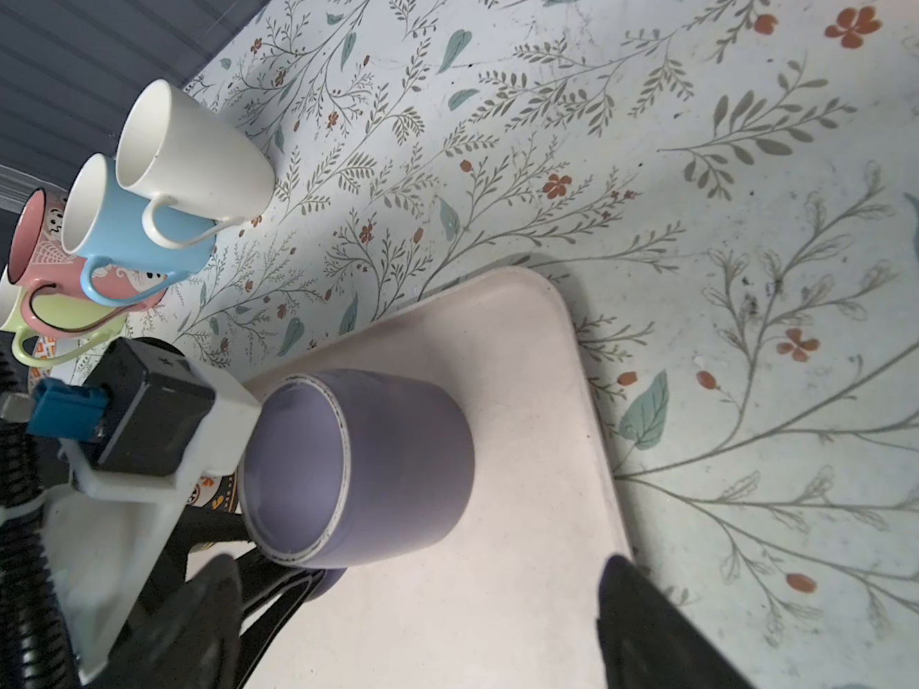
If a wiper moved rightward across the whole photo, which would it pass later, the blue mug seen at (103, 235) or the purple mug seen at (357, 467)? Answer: the purple mug
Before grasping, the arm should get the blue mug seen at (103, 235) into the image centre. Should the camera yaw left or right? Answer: left
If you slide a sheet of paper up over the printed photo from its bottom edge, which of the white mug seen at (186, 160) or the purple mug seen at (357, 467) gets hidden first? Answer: the purple mug
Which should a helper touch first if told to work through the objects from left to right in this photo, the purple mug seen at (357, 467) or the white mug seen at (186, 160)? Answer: the white mug
